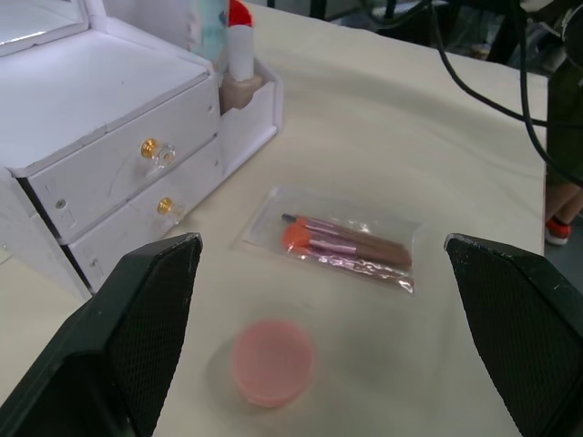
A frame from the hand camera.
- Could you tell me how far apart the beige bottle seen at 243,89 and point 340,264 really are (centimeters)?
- 19.7cm
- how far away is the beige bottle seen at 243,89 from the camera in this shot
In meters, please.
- 0.360m
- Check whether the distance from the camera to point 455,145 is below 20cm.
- no
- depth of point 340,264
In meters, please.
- 0.312m
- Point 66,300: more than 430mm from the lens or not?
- no
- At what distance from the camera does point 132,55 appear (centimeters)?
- 30.0cm
